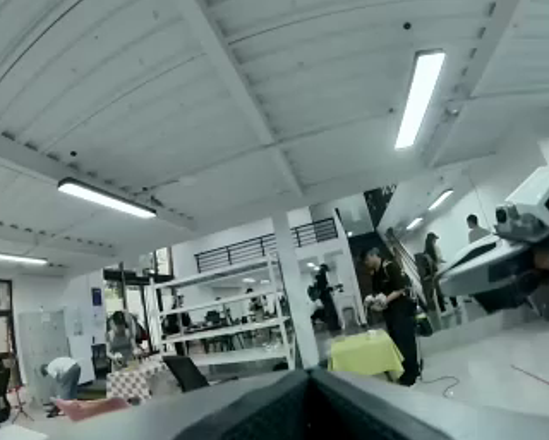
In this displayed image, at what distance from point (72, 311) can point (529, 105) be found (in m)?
8.751

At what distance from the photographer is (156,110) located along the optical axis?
79.00 inches

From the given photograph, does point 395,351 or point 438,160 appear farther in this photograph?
point 438,160

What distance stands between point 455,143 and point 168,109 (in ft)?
11.904

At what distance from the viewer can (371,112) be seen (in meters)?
2.492

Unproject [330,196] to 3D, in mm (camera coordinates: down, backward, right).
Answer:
(-365, -3900, 849)

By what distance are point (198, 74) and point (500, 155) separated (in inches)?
172.33

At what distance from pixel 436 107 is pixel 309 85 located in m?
1.558

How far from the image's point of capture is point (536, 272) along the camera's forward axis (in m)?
0.184

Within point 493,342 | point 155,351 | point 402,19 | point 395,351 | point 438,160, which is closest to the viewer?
point 402,19

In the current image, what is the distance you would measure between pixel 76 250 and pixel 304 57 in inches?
178.41

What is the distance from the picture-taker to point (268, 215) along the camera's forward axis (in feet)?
13.459

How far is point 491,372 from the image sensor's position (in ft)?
5.864

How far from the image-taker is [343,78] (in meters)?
2.015

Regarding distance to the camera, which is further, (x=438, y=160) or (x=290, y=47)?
(x=438, y=160)

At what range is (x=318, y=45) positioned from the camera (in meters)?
1.684

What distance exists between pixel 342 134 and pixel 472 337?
3394mm

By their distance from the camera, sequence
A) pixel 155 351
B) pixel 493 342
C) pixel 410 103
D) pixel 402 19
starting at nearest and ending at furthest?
pixel 402 19
pixel 410 103
pixel 493 342
pixel 155 351

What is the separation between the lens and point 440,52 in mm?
1293

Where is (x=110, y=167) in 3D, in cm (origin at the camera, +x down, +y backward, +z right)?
(-56.5, -250.9, -170.6)

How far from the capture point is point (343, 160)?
341.2cm

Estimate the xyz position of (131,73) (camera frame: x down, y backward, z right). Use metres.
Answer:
(-1.022, -1.602, -1.001)
